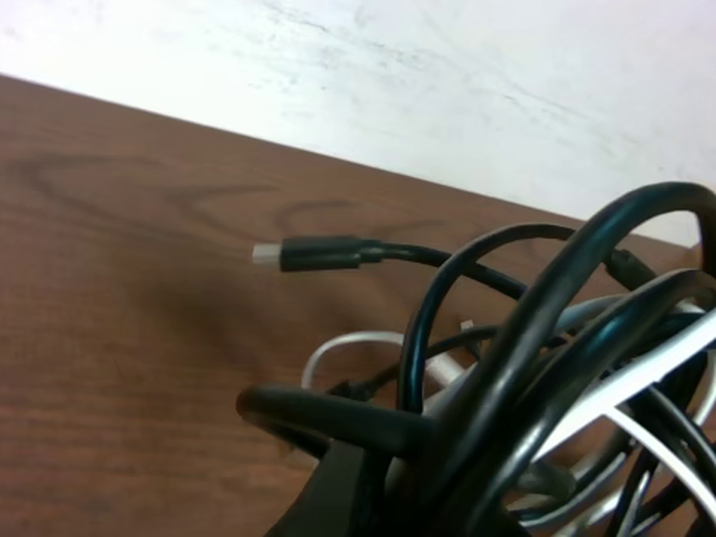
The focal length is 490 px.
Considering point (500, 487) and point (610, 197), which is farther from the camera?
point (610, 197)

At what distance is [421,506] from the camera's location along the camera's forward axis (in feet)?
0.222

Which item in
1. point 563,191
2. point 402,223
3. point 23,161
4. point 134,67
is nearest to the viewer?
point 23,161

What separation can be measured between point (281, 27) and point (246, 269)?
0.212 m

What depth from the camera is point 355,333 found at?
1.432 ft

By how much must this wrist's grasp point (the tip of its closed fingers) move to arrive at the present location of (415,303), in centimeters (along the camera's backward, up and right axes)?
(-39.6, -0.2, 5.2)

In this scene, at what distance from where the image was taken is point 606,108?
553 mm

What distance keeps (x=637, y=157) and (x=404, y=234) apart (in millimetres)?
365

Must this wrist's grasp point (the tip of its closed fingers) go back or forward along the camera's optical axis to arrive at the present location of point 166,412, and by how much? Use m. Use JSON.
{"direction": "forward", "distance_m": 0.242}

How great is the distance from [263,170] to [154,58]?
0.134 metres

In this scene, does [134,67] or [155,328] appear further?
[134,67]

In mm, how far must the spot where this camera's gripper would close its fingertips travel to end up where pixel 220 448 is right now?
278

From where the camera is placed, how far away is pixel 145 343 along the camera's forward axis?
0.357m

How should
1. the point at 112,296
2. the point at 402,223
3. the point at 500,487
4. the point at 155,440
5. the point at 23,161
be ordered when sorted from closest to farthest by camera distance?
the point at 500,487 → the point at 155,440 → the point at 112,296 → the point at 23,161 → the point at 402,223

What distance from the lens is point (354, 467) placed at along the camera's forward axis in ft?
0.238

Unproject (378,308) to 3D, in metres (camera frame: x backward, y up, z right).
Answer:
(-0.467, -0.038, 0.020)

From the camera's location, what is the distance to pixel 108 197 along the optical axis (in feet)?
1.345

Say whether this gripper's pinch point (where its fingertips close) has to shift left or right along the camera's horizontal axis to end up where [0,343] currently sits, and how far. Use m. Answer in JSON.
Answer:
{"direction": "left", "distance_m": 0.230}

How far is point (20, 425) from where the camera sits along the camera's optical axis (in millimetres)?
300

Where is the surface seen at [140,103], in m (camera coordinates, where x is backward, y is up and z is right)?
(-0.471, 0.155, -0.202)

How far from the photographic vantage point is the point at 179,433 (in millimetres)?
333

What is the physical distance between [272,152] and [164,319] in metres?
0.226

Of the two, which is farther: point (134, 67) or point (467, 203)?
point (467, 203)

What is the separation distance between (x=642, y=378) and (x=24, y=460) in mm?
332

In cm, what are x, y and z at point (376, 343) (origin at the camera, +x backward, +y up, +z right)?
(-44.3, -6.9, 1.8)

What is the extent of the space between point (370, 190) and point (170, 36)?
0.245 m

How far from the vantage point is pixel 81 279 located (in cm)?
36.4
